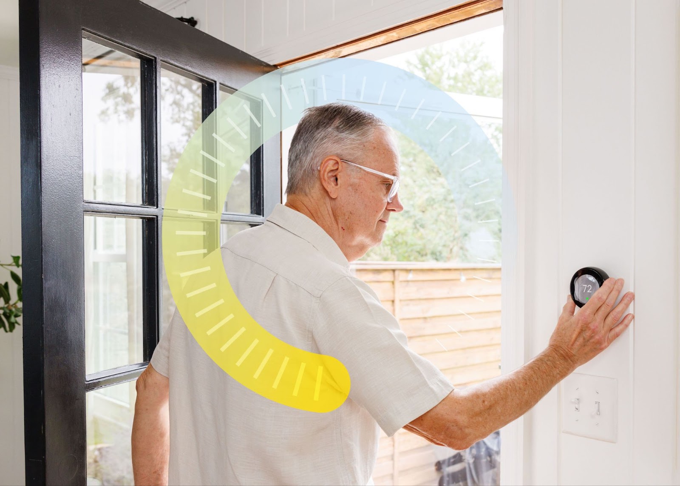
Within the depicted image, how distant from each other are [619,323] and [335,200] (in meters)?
0.59

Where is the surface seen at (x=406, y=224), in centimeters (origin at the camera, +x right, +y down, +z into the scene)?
(59, -16, 430)

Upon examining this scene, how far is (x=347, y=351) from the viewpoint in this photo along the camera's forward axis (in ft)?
2.41

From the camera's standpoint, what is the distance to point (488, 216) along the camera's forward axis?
3.63ft

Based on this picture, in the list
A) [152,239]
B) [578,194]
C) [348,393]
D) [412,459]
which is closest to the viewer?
[348,393]

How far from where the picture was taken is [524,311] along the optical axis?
107 centimetres

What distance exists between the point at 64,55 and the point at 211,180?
0.54 metres

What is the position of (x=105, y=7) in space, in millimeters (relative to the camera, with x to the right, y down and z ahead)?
(-514, -516, 1068)

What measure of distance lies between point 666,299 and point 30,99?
125 cm

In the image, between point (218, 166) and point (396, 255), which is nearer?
point (218, 166)

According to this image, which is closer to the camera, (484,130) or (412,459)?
(484,130)

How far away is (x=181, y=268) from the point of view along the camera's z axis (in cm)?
133

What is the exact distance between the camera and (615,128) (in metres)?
0.96

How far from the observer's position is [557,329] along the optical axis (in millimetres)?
929

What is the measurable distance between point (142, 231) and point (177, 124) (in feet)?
1.14

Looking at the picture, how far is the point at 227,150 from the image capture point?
1.50 m

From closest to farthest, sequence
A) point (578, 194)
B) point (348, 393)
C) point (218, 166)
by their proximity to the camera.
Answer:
1. point (348, 393)
2. point (578, 194)
3. point (218, 166)

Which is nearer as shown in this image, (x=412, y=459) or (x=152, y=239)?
(x=152, y=239)

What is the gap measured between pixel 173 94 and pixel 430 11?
722 mm

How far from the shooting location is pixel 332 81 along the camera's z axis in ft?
4.90

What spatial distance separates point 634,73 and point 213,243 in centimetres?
111

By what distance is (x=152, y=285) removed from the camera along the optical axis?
49.4 inches

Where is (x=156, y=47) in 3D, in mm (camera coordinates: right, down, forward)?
(-452, -481, 1201)
